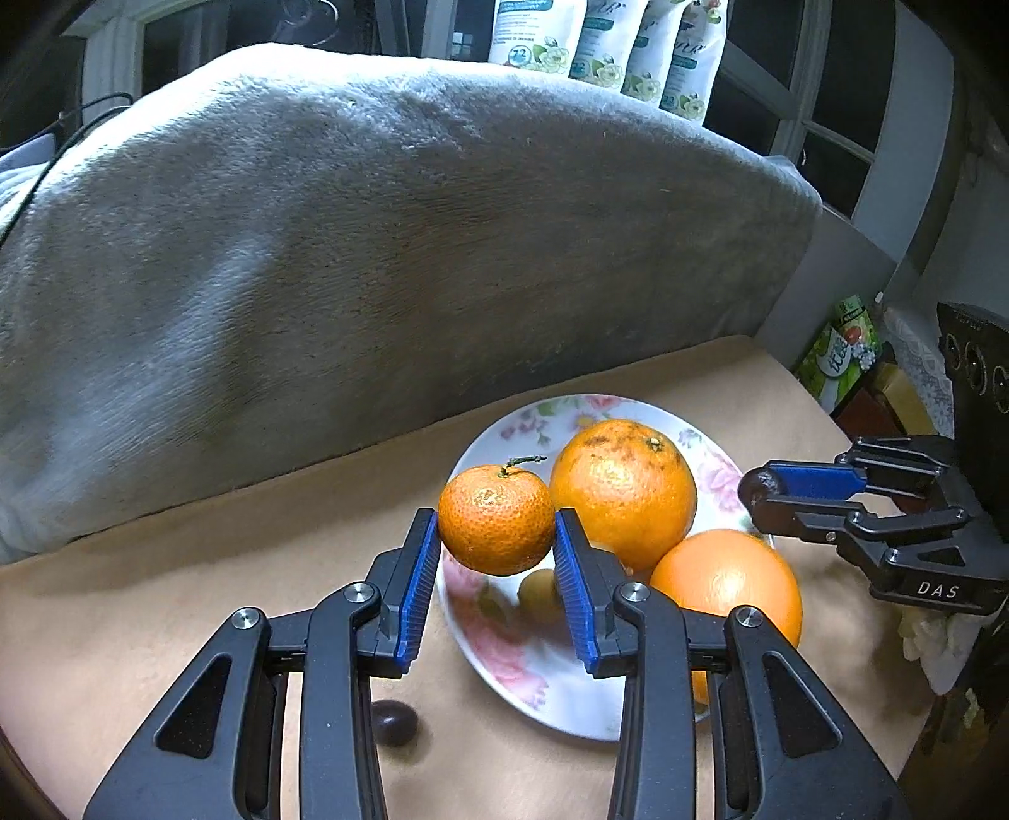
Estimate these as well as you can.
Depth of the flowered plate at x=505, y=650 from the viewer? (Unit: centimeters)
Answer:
13.1 centimeters
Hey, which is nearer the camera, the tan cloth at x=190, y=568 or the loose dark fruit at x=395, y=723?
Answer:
the loose dark fruit
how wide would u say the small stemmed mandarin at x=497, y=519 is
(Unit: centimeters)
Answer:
3.3 centimeters
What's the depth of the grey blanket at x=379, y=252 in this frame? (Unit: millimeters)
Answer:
117 millimeters
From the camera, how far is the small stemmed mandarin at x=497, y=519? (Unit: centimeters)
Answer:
10.4 centimeters
